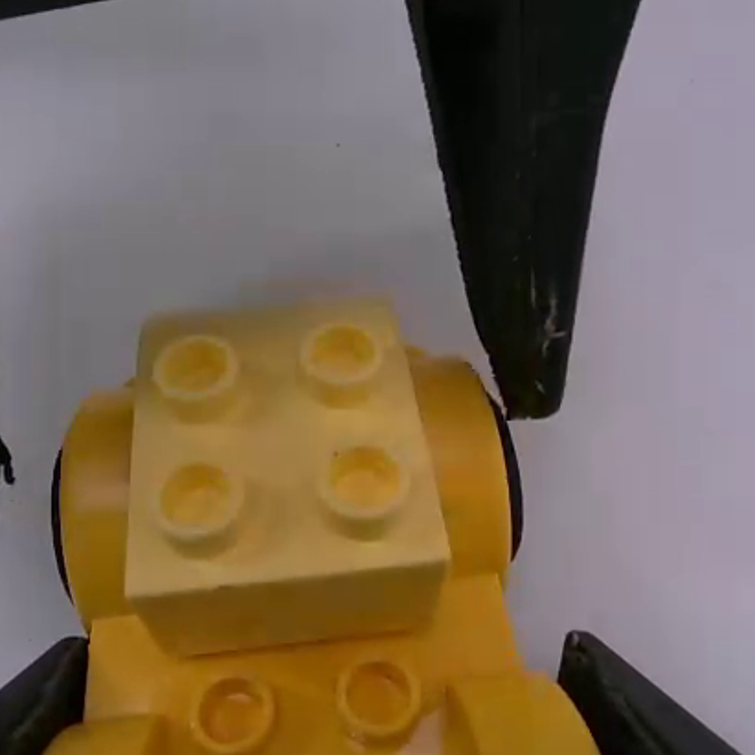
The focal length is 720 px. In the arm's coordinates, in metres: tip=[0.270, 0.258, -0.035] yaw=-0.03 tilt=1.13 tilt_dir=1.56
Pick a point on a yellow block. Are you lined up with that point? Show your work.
Yellow block: pixel (285, 520)
Spot straight below the gripper: (332, 678)
Error right in the picture ≈ -0.003 m
Error up in the picture ≈ 0.007 m
Picture right, in the arm's axes = (cos(yaw), sin(yaw)) = (cos(-0.03), sin(-0.03)) = (1.000, -0.030)
Picture up, in the arm's axes = (-sin(yaw), cos(yaw)) = (0.030, 1.000)
Move = error right × picture right + error up × picture up = -0.003 × (1.000, -0.030) + 0.007 × (0.030, 1.000) = (-0.003, 0.007) m
New position = tip + move = (0.270, 0.258) + (-0.003, 0.007) = (0.267, 0.265) m
Distance to move = √((-0.003)² + 0.007²) = 0.008 m
Lined up (within 0.02 m)? 0.008 < 0.02, so yes
